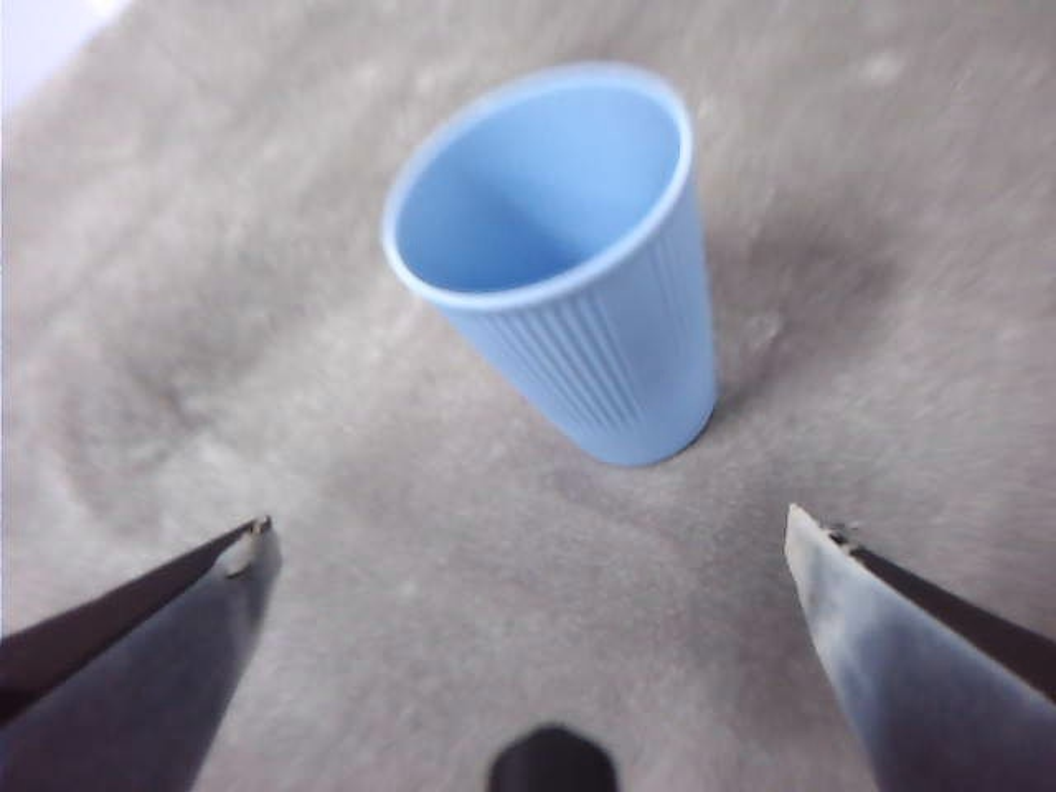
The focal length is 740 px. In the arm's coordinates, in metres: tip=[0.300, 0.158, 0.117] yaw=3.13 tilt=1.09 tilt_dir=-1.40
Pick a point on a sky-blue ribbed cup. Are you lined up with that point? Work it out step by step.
Sky-blue ribbed cup: pixel (540, 221)
Where the gripper would land if lowered vertically: (656, 706)
Error right in the picture ≈ -0.011 m
Error up in the picture ≈ 0.133 m
Picture right, in the arm's axes = (cos(yaw), sin(yaw)) = (cos(3.13), sin(3.13)) = (-1.000, 0.012)
Picture up, in the arm's axes = (-sin(yaw), cos(yaw)) = (-0.012, -1.000)
Move = error right · picture right + error up · picture up = -0.011 · (-1.000, 0.012) + 0.133 · (-0.012, -1.000) = (0.009, -0.133) m
New position = tip + move = (0.300, 0.158) + (0.009, -0.133) = (0.309, 0.025) m
Length of the move = √(0.009² + (-0.133)²) = 0.133 m
Lined up (within 0.02 m)? 0.133 ≥ 0.02, so no
